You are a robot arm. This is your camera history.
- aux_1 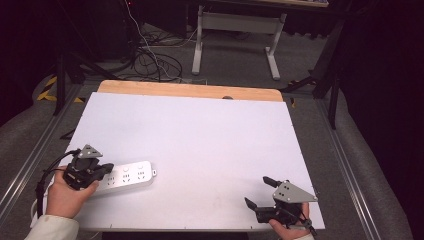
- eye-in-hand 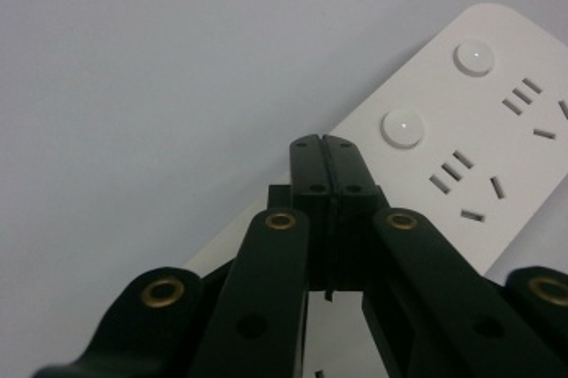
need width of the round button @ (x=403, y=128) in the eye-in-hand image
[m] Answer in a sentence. The round button @ (x=403, y=128) in the eye-in-hand image has a width of 0.015 meters.
